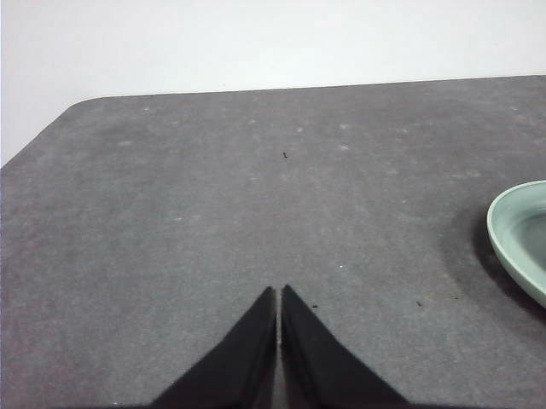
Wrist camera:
camera to the surface at x=250, y=75 distance pls
A. 114.4 cm
B. 68.1 cm
B.
Work out how far the surface at x=115, y=89 is from the camera's viewpoint.
A. 28.4 cm
B. 67.8 cm
C. 104.6 cm
D. 43.9 cm
B.
Who's farther from the camera here, the surface at x=80, y=236 or the surface at x=528, y=366?
A. the surface at x=528, y=366
B. the surface at x=80, y=236
B.
What's the distance from my viewpoint to the surface at x=283, y=112?
A. 60.3 cm
B. 37.2 cm
A.
Camera distance of the surface at x=141, y=92?
A. 68.4 cm
B. 20.0 cm
C. 45.4 cm
D. 30.2 cm
A.
How far is it from the surface at x=80, y=236 over to the surface at x=250, y=75?
A. 80.5 cm
B. 13.1 cm
C. 24.0 cm
D. 44.0 cm
D.
